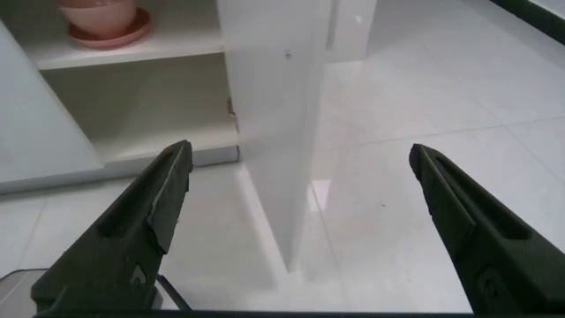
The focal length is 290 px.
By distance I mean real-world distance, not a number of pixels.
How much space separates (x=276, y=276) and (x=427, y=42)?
1262 mm

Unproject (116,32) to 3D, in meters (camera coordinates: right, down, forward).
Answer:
(-0.341, -0.262, 0.591)

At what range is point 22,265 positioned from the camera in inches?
28.53

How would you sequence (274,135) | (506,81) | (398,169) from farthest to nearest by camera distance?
(506,81) → (398,169) → (274,135)

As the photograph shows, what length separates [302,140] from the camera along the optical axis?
317mm

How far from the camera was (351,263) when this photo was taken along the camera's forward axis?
2.340ft

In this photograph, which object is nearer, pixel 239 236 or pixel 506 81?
pixel 239 236

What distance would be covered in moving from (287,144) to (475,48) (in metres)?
1.376

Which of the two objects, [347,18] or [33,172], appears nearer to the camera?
[33,172]

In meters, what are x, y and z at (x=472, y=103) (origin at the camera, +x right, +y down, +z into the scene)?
(0.721, -0.208, 1.083)

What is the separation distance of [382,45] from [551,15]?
2.618ft

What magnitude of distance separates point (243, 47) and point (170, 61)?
2.230ft

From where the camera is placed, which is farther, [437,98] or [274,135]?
[437,98]

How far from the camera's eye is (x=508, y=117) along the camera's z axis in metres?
1.037

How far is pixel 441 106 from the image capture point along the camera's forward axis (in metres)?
1.074

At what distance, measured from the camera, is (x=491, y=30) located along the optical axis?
1.409 metres

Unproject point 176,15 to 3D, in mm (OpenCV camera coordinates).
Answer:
(-251, -340, 680)

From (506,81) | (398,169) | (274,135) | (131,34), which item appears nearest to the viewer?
(274,135)

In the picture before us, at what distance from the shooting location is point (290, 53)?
0.284 m

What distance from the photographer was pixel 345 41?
4.136 feet

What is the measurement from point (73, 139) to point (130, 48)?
0.279 metres

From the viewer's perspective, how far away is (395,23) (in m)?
1.465

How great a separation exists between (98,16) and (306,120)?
522 millimetres
